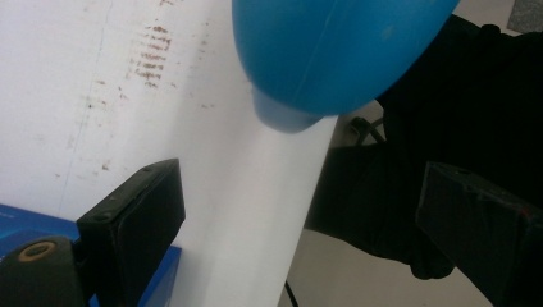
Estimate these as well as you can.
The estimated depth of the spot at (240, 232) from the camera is 14.0 inches.
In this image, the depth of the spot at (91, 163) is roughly 13.4 inches.
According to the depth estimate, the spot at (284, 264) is 14.3 inches from the camera.
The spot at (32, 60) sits 12.9 inches from the camera.
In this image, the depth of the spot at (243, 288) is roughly 14.3 inches.
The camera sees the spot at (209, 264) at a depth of 14.1 inches.
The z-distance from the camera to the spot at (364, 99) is 2.8 inches.
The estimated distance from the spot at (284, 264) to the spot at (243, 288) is 2.5 inches.
